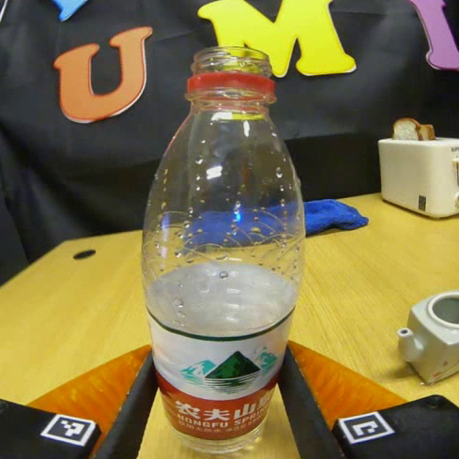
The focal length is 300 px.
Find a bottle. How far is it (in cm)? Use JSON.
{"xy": [221, 232], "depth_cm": 9.0}
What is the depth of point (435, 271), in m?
0.294
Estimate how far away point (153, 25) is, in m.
0.593
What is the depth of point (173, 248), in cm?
9.4
